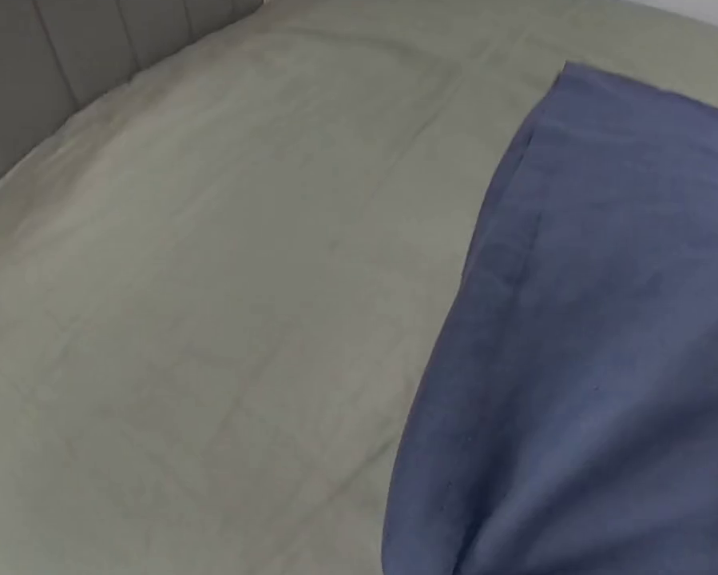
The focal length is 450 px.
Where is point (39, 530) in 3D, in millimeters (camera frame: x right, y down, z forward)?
(-137, 86, 140)

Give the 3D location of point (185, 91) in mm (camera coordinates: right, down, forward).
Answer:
(-197, -231, 479)

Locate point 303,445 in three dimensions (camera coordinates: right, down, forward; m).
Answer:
(-0.020, 0.052, 0.147)

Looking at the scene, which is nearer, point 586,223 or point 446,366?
point 446,366

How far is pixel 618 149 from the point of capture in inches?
10.16

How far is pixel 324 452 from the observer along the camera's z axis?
0.471 feet

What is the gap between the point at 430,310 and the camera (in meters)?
0.181

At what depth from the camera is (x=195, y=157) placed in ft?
1.092

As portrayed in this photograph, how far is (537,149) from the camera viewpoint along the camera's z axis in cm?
26.3

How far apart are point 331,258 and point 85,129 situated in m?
0.473

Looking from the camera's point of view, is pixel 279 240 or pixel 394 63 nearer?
pixel 279 240

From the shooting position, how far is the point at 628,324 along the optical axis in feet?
0.528

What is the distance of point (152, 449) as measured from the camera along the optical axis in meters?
0.157

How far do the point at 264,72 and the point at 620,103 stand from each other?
13.51 inches

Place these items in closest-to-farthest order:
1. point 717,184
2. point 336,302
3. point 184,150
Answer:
point 336,302
point 717,184
point 184,150

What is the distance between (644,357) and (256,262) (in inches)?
7.00

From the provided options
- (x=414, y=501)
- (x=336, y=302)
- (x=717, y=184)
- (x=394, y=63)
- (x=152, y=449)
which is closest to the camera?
(x=414, y=501)

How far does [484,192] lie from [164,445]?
194 millimetres

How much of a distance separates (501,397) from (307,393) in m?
0.070

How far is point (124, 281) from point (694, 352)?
0.922 ft

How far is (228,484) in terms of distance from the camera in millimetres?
141

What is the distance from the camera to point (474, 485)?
12.4cm

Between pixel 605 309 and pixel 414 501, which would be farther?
pixel 605 309
